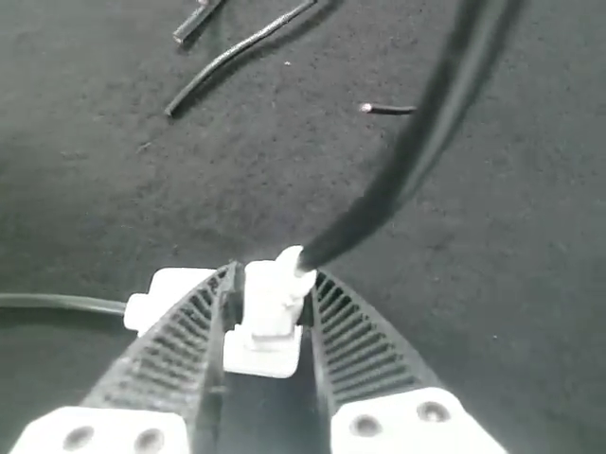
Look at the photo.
Roughly how far is pixel x=434, y=308 from the white plug seen at x=269, y=318 in the actual scene, in millimeters? 66 mm
which is nearer, the white plug seen at x=269, y=318 or pixel x=215, y=47 the white plug seen at x=269, y=318
Figure out whether pixel x=41, y=397 or pixel x=373, y=425 is nearer the camera. pixel x=373, y=425
